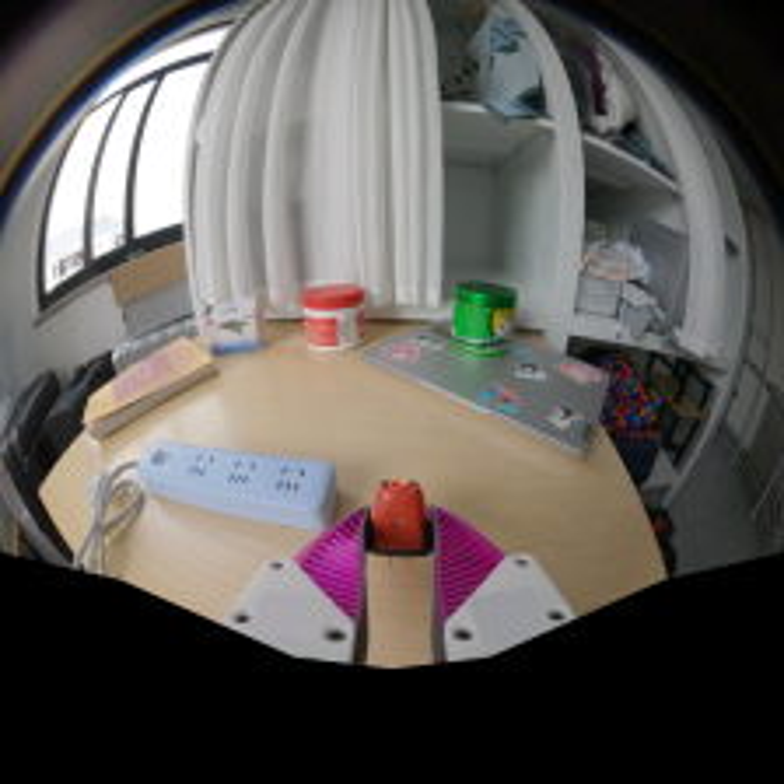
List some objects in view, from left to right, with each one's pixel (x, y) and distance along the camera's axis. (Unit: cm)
- small white box: [232, 327], 45.0 cm
- white power strip: [257, 488], 19.3 cm
- red and white jar: [334, 313], 42.4 cm
- green jar: [484, 313], 37.9 cm
- silver laptop: [551, 397], 31.9 cm
- small white box: [593, 232], 75.9 cm
- white plastic bag: [617, 260], 46.3 cm
- colorful bag: [631, 411], 60.2 cm

